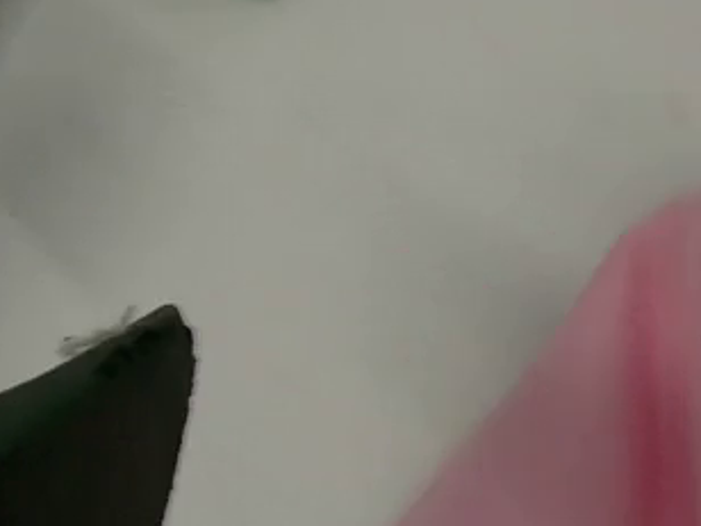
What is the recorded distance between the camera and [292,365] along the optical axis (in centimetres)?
39.8

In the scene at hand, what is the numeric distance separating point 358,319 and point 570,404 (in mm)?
104

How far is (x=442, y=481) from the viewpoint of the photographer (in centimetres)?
34.5

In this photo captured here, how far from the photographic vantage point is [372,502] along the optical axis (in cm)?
36.4

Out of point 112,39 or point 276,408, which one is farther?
point 112,39

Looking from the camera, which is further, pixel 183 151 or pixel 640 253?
pixel 183 151

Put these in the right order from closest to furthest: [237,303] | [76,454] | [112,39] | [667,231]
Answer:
[76,454]
[667,231]
[237,303]
[112,39]

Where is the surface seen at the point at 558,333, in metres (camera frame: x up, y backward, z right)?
(-0.026, -0.328, 0.077)

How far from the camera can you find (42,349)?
0.498 m

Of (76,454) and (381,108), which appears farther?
(381,108)

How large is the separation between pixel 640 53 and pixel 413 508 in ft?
0.643

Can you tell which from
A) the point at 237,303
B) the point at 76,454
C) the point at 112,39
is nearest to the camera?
the point at 76,454

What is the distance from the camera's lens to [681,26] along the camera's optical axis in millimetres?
323

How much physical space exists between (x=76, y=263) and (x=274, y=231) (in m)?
0.132

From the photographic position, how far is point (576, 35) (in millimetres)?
348

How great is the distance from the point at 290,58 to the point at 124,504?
334 mm

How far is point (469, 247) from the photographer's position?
35.9 cm

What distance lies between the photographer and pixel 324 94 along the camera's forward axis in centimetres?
41.6

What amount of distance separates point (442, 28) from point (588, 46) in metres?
0.070

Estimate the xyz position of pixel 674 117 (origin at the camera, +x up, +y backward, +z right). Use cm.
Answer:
(5.4, -31.9, 12.0)

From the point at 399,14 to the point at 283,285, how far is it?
13.3cm

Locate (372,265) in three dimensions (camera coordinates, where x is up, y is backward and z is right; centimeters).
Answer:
(-0.1, -38.4, 1.0)

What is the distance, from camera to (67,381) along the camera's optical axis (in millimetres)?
115
